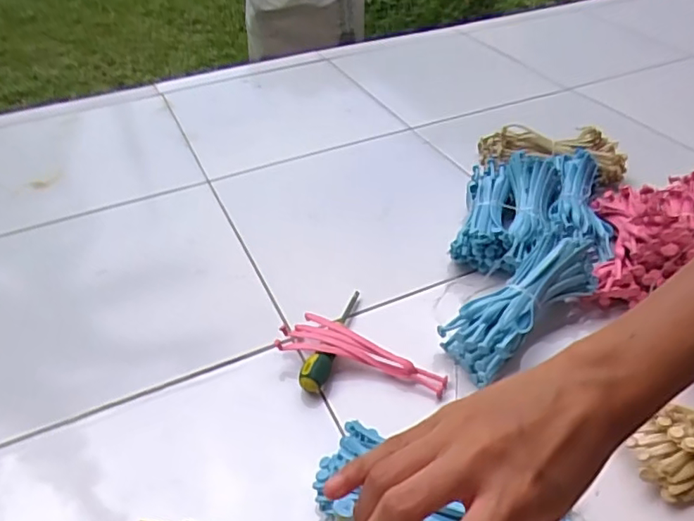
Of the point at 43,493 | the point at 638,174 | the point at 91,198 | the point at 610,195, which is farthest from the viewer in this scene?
the point at 91,198

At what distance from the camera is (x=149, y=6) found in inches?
91.24

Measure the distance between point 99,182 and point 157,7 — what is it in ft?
3.79

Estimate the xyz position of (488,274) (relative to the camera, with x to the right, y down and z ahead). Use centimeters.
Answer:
(18.0, 1.8, 71.6)

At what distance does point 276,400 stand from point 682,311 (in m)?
0.48

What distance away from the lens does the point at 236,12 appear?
2.24 meters

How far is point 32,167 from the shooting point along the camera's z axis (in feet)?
5.10

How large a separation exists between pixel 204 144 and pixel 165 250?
0.66 meters

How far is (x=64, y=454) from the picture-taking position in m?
0.57

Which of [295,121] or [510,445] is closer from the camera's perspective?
[510,445]

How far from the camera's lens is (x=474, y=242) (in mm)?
704

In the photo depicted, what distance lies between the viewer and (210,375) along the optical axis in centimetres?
63.5

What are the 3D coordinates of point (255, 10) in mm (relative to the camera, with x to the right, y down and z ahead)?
(-238, -650, 1458)

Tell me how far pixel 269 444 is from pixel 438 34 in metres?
1.09

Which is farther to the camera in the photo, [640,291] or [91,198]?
[91,198]

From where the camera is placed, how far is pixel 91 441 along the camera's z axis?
1.919 ft

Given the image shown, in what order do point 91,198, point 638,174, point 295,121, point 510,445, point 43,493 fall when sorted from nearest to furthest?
point 510,445
point 43,493
point 295,121
point 638,174
point 91,198

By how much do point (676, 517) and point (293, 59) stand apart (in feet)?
3.55

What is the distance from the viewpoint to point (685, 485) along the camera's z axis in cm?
49.9

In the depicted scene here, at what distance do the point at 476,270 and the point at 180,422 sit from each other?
0.41 m

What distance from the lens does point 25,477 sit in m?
0.55

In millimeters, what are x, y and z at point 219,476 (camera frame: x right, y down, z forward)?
(-148, 249, 646)

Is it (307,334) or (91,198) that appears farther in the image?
(91,198)
